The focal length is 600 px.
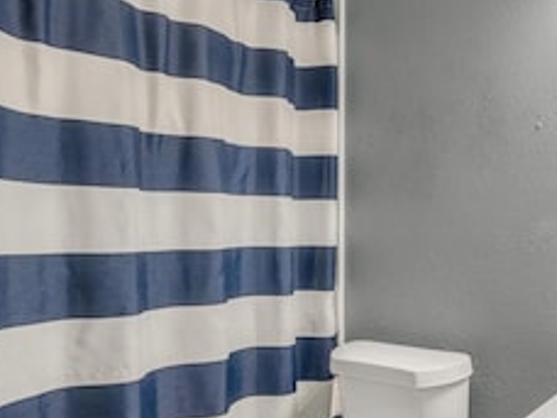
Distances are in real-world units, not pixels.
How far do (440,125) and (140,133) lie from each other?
2.65 feet

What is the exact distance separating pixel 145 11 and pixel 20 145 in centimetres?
46

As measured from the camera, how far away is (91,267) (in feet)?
4.78

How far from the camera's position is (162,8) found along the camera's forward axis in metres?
1.60

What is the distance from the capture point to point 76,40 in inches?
57.6

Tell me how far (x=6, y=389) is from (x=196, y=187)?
62 cm

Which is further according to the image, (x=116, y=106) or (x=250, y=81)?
(x=250, y=81)

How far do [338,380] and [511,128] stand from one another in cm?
86

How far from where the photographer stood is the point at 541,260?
147 centimetres

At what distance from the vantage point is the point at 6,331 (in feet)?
4.39

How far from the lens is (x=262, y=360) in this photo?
1.81 m

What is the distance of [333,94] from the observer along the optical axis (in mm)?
1944

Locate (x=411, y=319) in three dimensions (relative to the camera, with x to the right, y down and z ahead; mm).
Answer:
(419, 335, 1765)

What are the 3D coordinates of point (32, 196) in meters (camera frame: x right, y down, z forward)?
(-0.48, -0.03, 1.39)

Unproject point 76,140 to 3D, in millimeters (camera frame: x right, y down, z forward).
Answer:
(-416, -152, 1455)

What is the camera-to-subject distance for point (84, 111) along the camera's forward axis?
57.6 inches

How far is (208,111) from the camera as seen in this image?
5.51 feet

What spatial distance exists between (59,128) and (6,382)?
1.74ft

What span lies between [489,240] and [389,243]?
1.15ft
